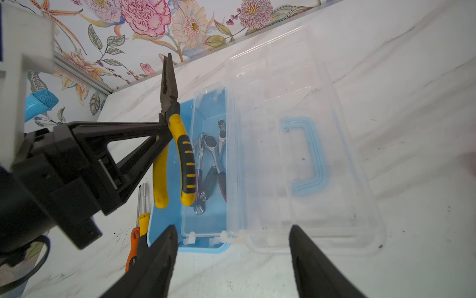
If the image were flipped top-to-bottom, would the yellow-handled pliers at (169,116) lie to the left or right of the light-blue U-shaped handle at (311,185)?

Left.

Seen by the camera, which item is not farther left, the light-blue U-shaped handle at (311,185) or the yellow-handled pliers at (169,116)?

The light-blue U-shaped handle.

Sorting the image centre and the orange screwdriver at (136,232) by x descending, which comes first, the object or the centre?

The centre.

